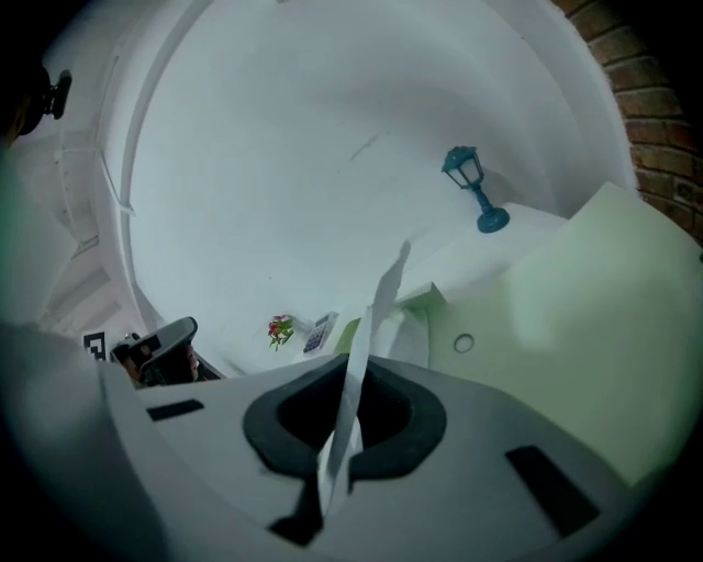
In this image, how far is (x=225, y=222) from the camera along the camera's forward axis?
464mm

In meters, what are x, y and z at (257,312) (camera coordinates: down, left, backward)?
(0.149, 0.403, -0.649)

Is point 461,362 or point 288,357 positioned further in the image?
point 288,357

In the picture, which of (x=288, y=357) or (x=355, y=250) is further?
(x=288, y=357)

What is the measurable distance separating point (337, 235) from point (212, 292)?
2.284 feet

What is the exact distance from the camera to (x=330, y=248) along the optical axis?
44.9 centimetres

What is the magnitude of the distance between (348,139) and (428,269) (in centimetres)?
35.1

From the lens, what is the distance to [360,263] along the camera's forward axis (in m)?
0.454

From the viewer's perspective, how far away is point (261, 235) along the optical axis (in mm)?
465

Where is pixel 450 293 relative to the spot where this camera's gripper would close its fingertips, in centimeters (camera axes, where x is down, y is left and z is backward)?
(-2.5, -18.2, -16.1)

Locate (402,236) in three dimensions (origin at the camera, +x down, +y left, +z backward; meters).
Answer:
(-0.102, -0.126, -0.396)

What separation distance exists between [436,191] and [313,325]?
1.914 ft

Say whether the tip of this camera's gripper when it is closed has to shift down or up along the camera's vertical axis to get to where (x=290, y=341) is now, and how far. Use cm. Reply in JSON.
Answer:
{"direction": "down", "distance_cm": 24.1}

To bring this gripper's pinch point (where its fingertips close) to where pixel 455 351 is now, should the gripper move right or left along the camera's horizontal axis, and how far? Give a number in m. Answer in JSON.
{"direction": "right", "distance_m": 0.143}

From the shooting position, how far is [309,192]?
38.3 centimetres

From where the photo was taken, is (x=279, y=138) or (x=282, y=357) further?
(x=282, y=357)

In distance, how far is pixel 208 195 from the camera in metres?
0.424

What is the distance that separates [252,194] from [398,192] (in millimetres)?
398

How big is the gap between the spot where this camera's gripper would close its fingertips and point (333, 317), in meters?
0.437

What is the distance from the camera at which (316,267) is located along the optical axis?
1.592 feet

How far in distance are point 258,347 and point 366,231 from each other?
842 mm

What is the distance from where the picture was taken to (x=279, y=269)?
51.6 cm

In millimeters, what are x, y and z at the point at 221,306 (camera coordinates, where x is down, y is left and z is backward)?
(146, 650, -699)

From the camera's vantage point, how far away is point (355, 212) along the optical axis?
0.390 metres

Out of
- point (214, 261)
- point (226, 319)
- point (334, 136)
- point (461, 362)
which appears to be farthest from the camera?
point (226, 319)

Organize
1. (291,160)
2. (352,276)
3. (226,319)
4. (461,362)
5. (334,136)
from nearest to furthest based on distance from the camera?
(461,362)
(334,136)
(291,160)
(352,276)
(226,319)

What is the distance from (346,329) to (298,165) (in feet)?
1.321
